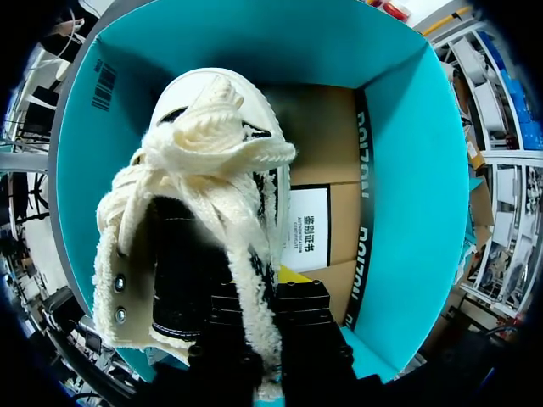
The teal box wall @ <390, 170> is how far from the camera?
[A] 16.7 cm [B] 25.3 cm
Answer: A
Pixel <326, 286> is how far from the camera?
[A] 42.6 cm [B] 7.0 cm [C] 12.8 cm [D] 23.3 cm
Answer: D
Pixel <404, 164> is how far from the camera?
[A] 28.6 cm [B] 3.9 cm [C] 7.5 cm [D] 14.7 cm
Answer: D
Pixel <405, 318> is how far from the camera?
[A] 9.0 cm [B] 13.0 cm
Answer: B
